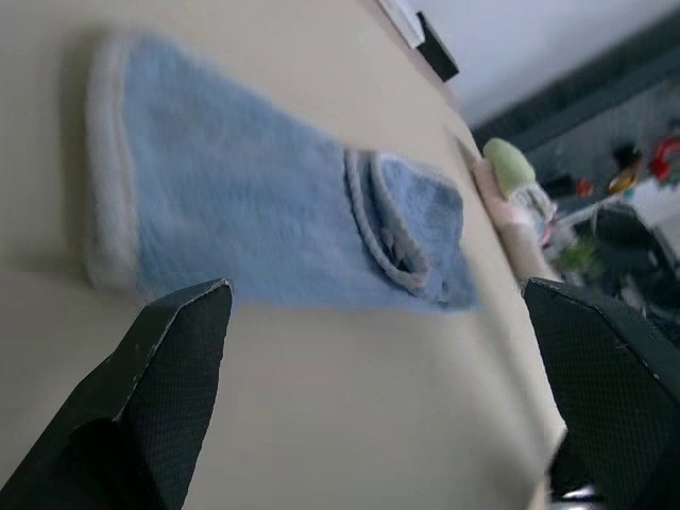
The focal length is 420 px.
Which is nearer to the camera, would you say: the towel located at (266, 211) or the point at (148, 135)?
The point at (148, 135)

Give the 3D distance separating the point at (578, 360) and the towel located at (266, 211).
Roughly 13.2 centimetres

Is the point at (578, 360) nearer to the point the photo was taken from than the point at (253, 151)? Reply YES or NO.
YES

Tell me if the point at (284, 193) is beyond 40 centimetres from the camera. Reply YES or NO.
NO

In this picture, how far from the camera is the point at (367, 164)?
Roughly 28.4 centimetres

